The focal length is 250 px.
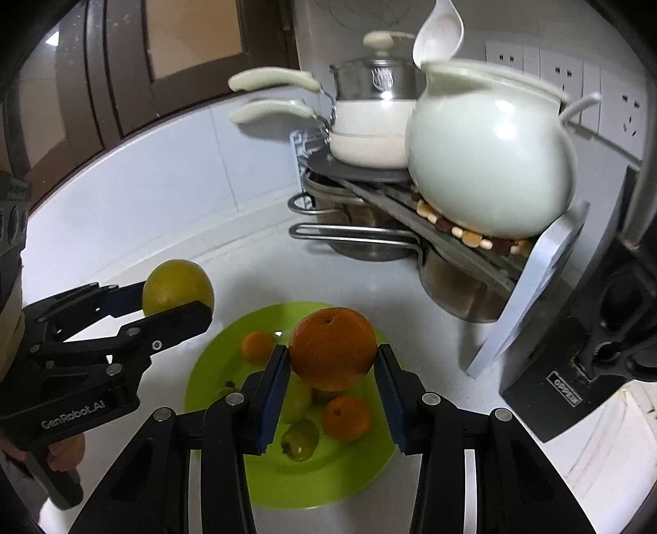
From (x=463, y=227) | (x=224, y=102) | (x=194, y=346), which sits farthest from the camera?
(x=224, y=102)

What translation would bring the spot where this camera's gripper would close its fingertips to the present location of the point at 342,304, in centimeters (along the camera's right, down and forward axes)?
(1.1, -1.0, 18.4)

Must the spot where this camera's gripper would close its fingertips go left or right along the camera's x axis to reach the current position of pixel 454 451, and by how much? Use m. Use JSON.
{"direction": "right", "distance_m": 0.032}

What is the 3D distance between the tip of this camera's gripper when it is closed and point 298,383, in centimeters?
8.6

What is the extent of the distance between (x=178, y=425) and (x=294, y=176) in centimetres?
44.9

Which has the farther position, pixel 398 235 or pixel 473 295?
pixel 398 235

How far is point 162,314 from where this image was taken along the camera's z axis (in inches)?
4.09

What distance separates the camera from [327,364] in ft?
0.34

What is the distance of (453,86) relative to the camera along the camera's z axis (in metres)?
0.11

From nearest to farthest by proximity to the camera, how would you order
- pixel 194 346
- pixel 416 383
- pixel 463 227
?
1. pixel 416 383
2. pixel 463 227
3. pixel 194 346

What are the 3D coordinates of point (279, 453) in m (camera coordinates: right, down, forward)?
(-0.048, 0.151, 0.184)

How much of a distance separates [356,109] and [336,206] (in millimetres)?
126

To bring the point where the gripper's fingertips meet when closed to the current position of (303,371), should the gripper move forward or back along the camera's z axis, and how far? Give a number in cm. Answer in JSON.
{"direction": "back", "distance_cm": 2.1}

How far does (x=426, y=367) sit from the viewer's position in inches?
9.40

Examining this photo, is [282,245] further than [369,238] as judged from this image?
Yes

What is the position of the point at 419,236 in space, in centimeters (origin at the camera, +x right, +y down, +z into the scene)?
(10.6, -5.6, 29.4)

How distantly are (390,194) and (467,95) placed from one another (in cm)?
13.9

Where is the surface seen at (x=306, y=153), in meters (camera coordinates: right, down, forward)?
(-0.043, -0.214, 0.380)

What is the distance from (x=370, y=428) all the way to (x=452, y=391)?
91mm

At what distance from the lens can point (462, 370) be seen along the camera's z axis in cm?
22.9

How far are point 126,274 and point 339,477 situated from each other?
480mm

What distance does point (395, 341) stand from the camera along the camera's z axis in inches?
10.49

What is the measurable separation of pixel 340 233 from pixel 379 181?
8.6cm

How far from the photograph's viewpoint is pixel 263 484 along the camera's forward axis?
156mm

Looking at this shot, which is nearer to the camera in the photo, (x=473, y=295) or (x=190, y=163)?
(x=473, y=295)

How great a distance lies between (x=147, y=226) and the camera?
356mm

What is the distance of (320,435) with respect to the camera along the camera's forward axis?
0.20m
